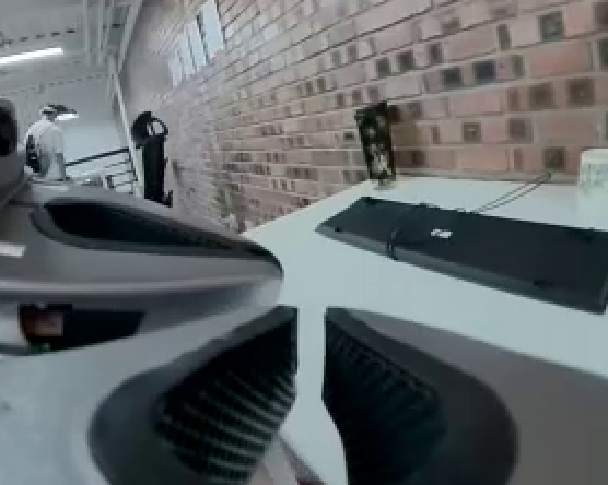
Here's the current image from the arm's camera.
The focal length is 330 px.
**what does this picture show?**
it shows gripper fingers over a white table with an upside-down black keyboard on it, next to a brick wall.

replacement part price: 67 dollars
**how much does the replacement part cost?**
the replacement part costs 67 dollars.

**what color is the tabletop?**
the tabletop is white.

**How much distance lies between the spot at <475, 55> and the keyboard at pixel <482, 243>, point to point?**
I'd say 16.2 in.

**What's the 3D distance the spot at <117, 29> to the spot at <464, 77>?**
They're about 171.9 in apart.

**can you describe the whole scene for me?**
a gripper with dark ridged pads is in front of a white table that has a black keyboard lying face down with its cable around it. a small dark patterned item stands near the brick wall, and a pale object is at the right edge. in the background there's a person in light clothing, a dark chair-like shape and a bright ceiling light.

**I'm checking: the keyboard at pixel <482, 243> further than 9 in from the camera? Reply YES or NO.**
YES

